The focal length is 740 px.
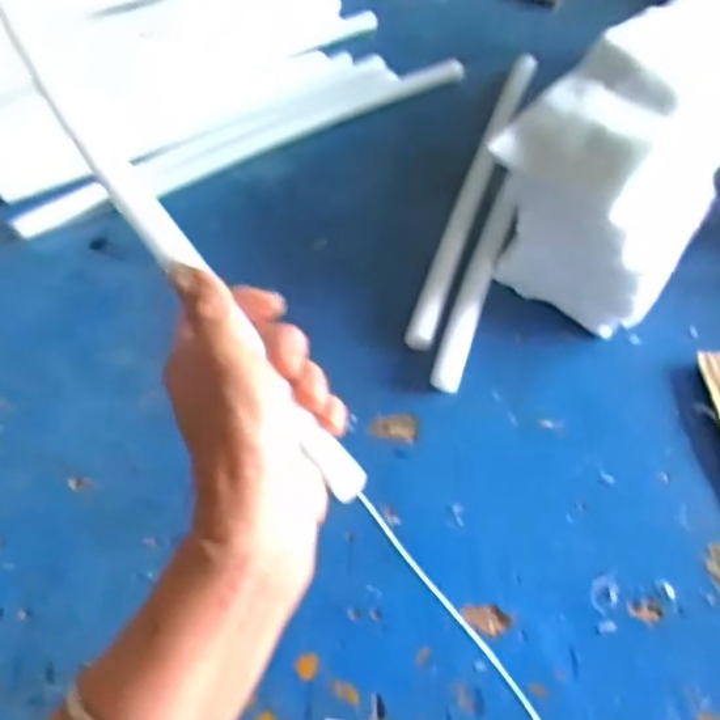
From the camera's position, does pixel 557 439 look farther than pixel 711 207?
No

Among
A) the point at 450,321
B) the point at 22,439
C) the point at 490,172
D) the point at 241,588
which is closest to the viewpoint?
the point at 241,588

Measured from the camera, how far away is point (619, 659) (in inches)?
14.62

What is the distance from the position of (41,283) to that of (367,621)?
0.312 metres

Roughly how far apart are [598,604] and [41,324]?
1.238ft

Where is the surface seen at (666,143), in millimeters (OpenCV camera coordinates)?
(237, -167, 574)

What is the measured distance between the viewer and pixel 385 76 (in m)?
0.631

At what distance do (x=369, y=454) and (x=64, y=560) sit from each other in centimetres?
17.6

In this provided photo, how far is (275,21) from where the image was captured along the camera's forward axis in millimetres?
636

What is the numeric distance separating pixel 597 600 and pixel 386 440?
0.144m

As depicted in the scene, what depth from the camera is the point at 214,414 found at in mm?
269

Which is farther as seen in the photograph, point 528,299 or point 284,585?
point 528,299

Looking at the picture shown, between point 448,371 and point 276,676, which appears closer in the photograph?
point 276,676

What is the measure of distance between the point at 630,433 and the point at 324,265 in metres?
0.231

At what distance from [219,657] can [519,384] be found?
271 millimetres

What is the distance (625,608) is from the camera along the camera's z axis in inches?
15.18

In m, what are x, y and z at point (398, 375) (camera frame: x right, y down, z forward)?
(0.024, 0.009, 0.468)

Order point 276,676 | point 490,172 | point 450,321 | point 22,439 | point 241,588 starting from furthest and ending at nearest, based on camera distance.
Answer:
point 490,172, point 450,321, point 22,439, point 276,676, point 241,588

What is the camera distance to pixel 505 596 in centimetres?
38.9

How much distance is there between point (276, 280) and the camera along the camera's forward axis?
1.662 feet

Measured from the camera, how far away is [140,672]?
0.837 ft

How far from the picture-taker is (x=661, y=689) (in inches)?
14.29

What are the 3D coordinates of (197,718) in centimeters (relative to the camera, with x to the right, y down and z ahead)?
(-5.7, 12.5, 25.9)
